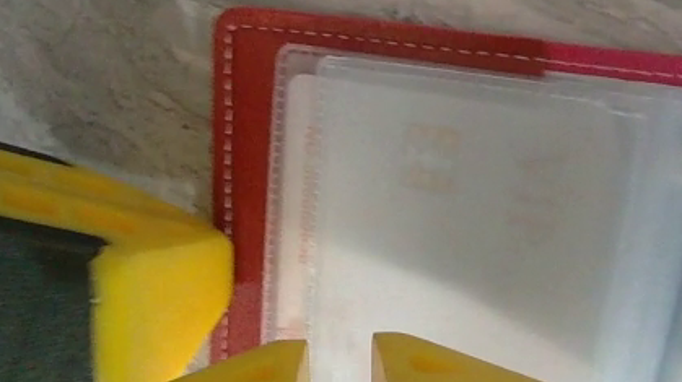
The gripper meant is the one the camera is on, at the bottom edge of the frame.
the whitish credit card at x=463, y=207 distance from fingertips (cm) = 3
